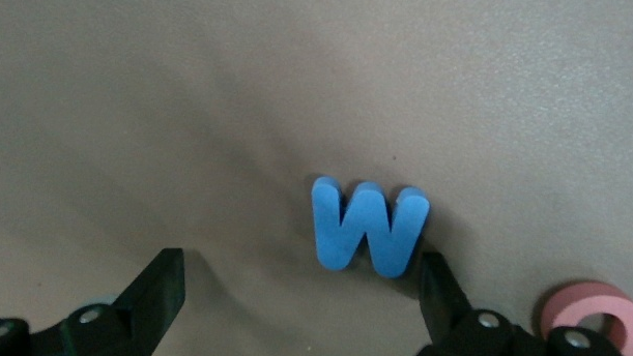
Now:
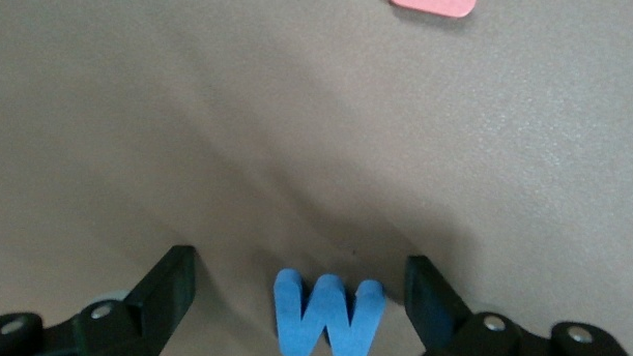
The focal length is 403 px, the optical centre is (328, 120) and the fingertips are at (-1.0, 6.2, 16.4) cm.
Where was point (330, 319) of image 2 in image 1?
[370, 225]
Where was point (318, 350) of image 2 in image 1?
[356, 261]
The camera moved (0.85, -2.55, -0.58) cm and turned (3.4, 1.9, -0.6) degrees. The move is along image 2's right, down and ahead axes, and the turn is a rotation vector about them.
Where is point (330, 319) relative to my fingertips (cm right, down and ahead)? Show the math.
Match in image 1: (370, 225)
Lens distortion: small
Corrected for the turn = (370, 225) rotated by (-3.4, -1.9, 0.6) degrees = (356, 251)
Shift in y = 251 − 319 = -68 px
Pixels from centre = 251 − 120 = 131 px
Depth = (focal length × move down − pixels from centre × move ahead) ÷ shift = (403 × (-2.55) − 131 × (-0.58)) ÷ (-68) = (-1027.65 − (-75.98)) ÷ (-68) = -951.67 ÷ (-68) = 14.0 cm
Right of the camera = (x − centre x) × depth ÷ focal length = (330 − 328) × 14.0 ÷ 403 = 0.1 cm
Down from the camera = (y − centre y) × depth ÷ focal length = (319 − 120) × 14.0 ÷ 403 = 6.9 cm
Offset = (right, down, depth) − fingertips = (0.1, 6.9, 14.0) − (-1.0, 6.2, 16.4) = (1.1, 0.7, -2.4) cm
Would the fingertips close on that exact spot? yes
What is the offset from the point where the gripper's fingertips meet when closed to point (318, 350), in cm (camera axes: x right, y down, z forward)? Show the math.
Match in image 1: (356, 261)
Lens distortion: small
Corrected for the turn = (356, 261) rotated by (-3.4, -1.9, 0.6) degrees = (341, 288)
Shift in y = 288 − 350 = -62 px
Pixels from centre = 288 − 120 = 168 px
Depth = (focal length × move down − pixels from centre × move ahead) ÷ shift = (403 × (-2.55) − 168 × (-0.58)) ÷ (-62) = (-1027.65 − (-97.44)) ÷ (-62) = -930.21 ÷ (-62) = 15.0 cm
Right of the camera = (x − centre x) × depth ÷ focal length = (318 − 328) × 15.0 ÷ 403 = -0.4 cm
Down from the camera = (y − centre y) × depth ÷ focal length = (350 − 120) × 15.0 ÷ 403 = 8.6 cm
Offset = (right, down, depth) − fingertips = (-0.4, 8.6, 15.0) − (-1.0, 6.2, 16.4) = (0.6, 2.4, -1.4) cm
Would the fingertips close on that exact spot? no
